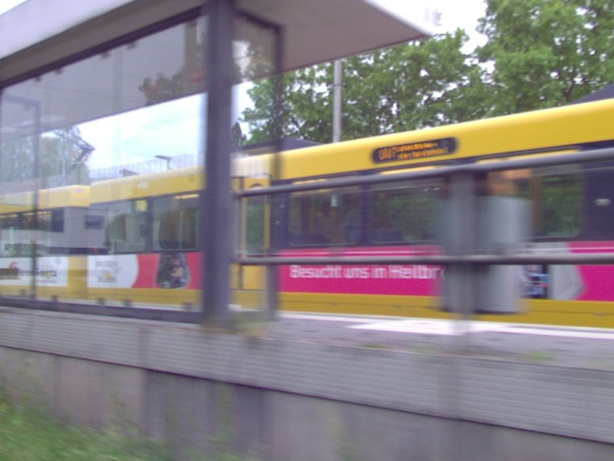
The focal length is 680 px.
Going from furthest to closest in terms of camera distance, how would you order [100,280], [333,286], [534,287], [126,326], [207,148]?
[100,280]
[333,286]
[534,287]
[126,326]
[207,148]

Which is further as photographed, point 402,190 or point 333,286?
point 333,286

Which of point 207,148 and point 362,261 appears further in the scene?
point 207,148

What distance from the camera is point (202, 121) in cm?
446

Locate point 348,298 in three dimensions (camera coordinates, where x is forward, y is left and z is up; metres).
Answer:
(10.69, -0.65, -1.04)

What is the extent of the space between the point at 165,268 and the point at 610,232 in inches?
333

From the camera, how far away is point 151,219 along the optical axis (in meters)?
17.1

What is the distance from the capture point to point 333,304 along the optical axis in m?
10.8

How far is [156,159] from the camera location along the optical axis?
4.91m

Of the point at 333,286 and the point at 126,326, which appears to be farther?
the point at 333,286

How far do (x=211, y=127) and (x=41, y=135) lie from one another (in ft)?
19.4

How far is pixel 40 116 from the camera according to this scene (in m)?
8.39

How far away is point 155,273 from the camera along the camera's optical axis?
45.6 feet

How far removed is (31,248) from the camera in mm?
7147

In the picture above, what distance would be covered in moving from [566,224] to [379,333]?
499cm

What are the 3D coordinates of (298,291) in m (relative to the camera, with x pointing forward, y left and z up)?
(11.34, 0.15, -0.98)

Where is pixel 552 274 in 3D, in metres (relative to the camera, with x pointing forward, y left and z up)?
(8.63, -3.08, -0.53)

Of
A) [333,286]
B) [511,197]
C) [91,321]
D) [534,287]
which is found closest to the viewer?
[511,197]

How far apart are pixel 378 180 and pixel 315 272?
7543 millimetres

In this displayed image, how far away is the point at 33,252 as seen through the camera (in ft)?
23.8

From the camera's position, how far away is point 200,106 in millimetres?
4431

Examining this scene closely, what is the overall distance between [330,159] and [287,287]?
2.20m

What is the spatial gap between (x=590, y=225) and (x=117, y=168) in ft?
19.3
